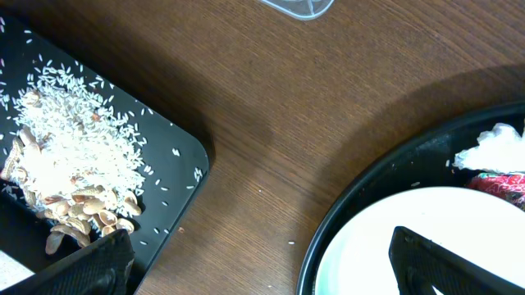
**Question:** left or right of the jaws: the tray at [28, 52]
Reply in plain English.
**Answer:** Compared with the jaws, the tray at [28, 52] is off to the left.

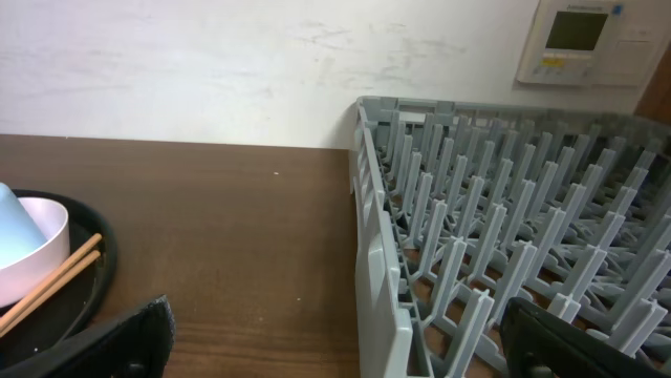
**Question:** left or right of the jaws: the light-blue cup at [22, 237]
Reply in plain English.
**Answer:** Compared with the jaws, the light-blue cup at [22, 237] is off to the left.

